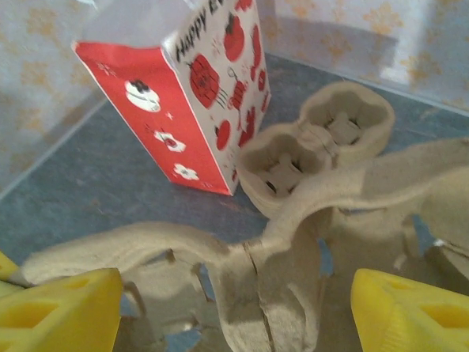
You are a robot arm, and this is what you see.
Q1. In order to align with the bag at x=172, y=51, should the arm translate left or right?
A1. Left

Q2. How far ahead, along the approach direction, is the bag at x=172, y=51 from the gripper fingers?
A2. 8.3 in

